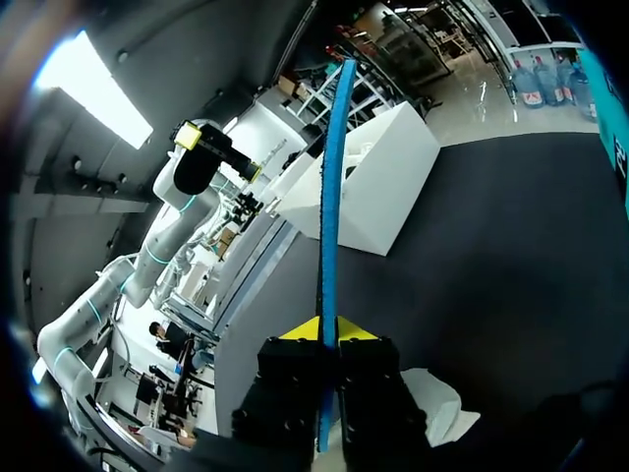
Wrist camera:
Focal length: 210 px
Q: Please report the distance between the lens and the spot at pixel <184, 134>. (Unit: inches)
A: About 6.2 in.
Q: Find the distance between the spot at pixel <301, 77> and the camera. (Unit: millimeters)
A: 2819 mm.
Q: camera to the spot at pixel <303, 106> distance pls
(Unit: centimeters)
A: It's about 378.4 cm away.
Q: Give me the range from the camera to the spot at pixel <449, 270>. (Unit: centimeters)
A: Around 23.6 cm.
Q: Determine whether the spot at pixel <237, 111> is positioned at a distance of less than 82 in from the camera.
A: no
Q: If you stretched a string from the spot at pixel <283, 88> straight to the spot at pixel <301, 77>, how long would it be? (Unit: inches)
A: My estimate is 45.4 in.
